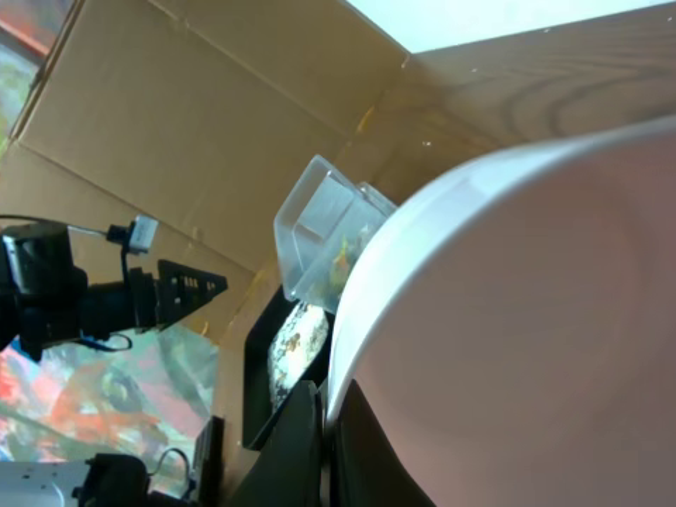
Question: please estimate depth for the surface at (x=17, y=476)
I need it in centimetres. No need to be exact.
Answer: 52 cm.

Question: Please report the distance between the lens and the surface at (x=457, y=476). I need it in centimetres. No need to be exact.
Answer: 14 cm.

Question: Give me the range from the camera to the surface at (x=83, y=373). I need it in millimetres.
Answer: 1120 mm.

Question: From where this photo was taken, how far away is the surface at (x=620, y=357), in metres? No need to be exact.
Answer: 0.14 m.

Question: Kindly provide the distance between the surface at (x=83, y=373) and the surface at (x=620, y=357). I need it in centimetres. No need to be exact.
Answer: 125 cm.

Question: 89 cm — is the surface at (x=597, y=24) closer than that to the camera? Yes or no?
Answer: Yes.

